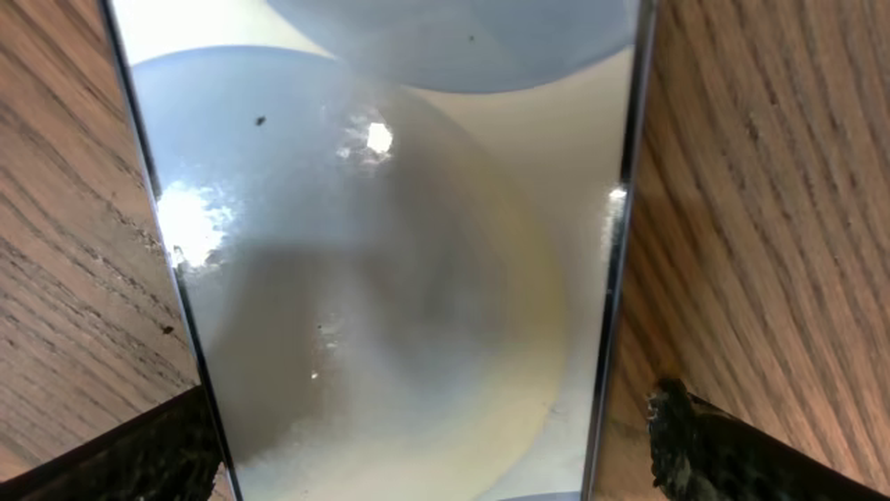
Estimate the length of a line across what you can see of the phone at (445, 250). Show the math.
Actual size ≈ 8.4 cm
Edge pixels: (167, 250), (623, 250)
Apparent size = 623 - 167 = 456 px
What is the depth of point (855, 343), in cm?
8.9
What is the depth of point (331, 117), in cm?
7.3
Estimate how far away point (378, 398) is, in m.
0.09
